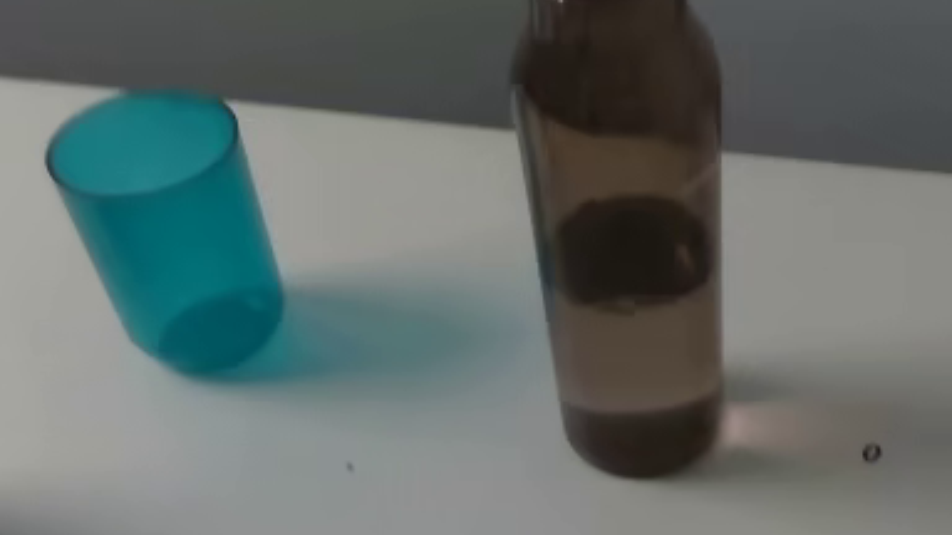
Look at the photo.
**What is the length of the cup at its widest or tallest, whichever is longer? Reply in plain English.**
About 0.104 metres, I think.

**Which lies at the greater depth: the cup or the bottle? Reply in plain English.**
My answer is the cup.

**Quick check: width of the cup? Reply in plain English.**
Best guess: 0.060 metres.

